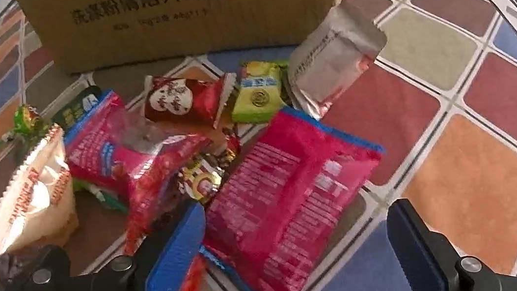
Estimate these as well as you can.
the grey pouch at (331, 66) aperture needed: 33 mm
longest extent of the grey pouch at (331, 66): 55 mm
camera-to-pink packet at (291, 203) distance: 114 mm
